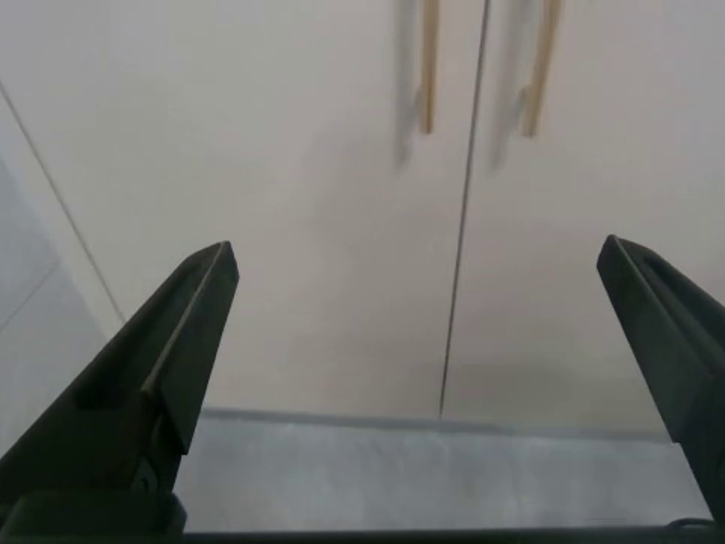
<question>Which is farther from the spot the photo was taken from, the surface at (552, 216) or the surface at (485, 440)?</question>
<answer>The surface at (485, 440)</answer>
<question>am i right that the surface at (718, 100) is further from camera than the surface at (541, 384)
Write 1 for yes and 0 for no.</question>
<answer>0</answer>
<question>Compute the depth of the surface at (461, 195) in camera coordinates. In cm, please.</question>
<answer>46.3 centimeters</answer>
<question>Any idea how far the surface at (461, 195) is from the surface at (541, 384)? In cm, please.</question>
<answer>32.4 centimeters</answer>
<question>Find the distance between the surface at (485, 440) and the surface at (23, 59). In cm, please.</question>
<answer>78.5 centimeters</answer>
<question>How far are the surface at (718, 100) and the surface at (552, 216) from each other? In cm, please.</question>
<answer>15.7 centimeters</answer>
